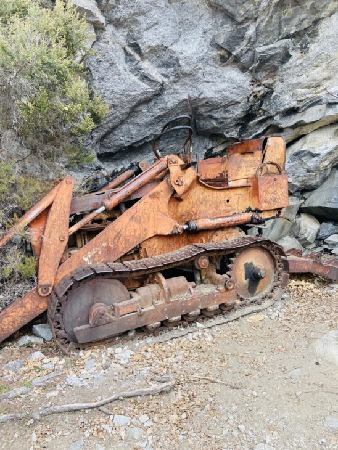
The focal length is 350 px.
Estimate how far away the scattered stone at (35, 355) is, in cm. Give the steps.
Edge pixels: (26, 359), (44, 356)
Actual span ~ 18.7 cm
Span in pixels = sqrt((44 - 26)**2 + (359 - 356)**2) = 18 px
Depth = focal length * actual span / span in pixels = 350 * 18.7 / 18 = 363.6 cm
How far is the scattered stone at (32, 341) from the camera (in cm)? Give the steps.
Edge pixels: (17, 342), (42, 339)
Actual span ~ 28.0 cm
Span in pixels = sqrt((42 - 17)**2 + (342 - 339)**2) = 25 px
Depth = focal length * actual span / span in pixels = 350 * 28.0 / 25 = 392.0 cm
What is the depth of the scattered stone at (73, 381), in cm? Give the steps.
Edge pixels: (65, 382), (84, 383)
Actual span ~ 17.4 cm
Span in pixels = sqrt((84 - 65)**2 + (383 - 382)**2) = 19 px
Depth = focal length * actual span / span in pixels = 350 * 17.4 / 19 = 320.5 cm
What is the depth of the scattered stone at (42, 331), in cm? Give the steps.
Edge pixels: (32, 332), (51, 332)
Actual span ~ 22.0 cm
Span in pixels = 51 - 32 = 19 px
Depth = focal length * actual span / span in pixels = 350 * 22.0 / 19 = 405.3 cm
